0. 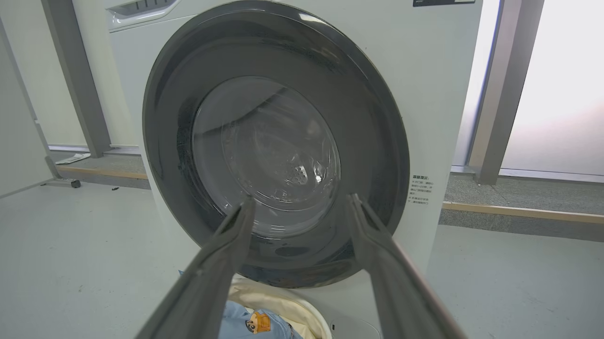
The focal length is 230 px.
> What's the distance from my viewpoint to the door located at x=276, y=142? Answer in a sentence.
It's 43.9cm away.
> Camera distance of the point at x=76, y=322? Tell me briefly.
Maybe 62.8cm.
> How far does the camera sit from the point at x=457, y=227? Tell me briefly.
About 101.8cm from the camera.
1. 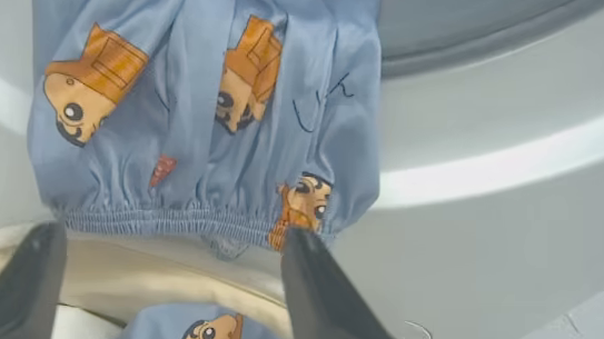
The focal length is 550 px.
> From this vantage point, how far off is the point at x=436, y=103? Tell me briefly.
Somewhere near 30.5cm.
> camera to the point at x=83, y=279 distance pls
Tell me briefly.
Close to 32.8cm.
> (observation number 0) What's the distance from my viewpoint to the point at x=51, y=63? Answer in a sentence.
The depth is 166.8cm.
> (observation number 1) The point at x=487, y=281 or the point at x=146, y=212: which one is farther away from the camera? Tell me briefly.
Probably the point at x=487, y=281.
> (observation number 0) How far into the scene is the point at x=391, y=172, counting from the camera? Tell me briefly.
Roughly 31.7cm from the viewpoint.
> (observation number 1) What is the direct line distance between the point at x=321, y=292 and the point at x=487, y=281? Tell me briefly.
Just about 34.3cm.
